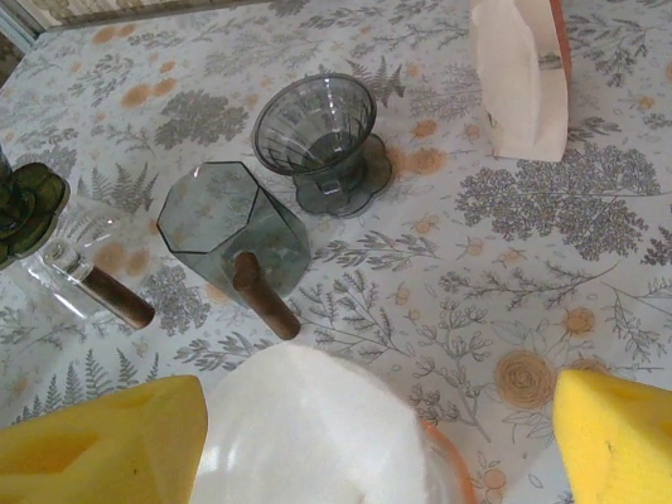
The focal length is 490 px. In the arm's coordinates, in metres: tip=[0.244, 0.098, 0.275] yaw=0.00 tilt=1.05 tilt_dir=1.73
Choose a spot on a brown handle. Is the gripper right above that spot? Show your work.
Brown handle: at (250, 284)
Going straight down, the gripper lands at: (492, 492)
Error right in the image ≈ -0.129 m
Error up in the image ≈ 0.118 m
Image right, in the arm's axes = (cos(yaw), sin(yaw)) = (cos(0.00), sin(0.00)) = (1.000, 0.000)
Image up, in the arm's axes = (-sin(yaw), cos(yaw)) = (0.000, 1.000)
Move = error right × image right + error up × image up = -0.129 × (1.000, 0.000) + 0.118 × (0.000, 1.000) = (-0.129, 0.118) m
New position = tip + move = (0.244, 0.098) + (-0.129, 0.118) = (0.115, 0.216) m
Distance to move = √((-0.129)² + 0.118²) = 0.175 m
Lined up (within 0.02 m)? 0.175 ≥ 0.02, so no
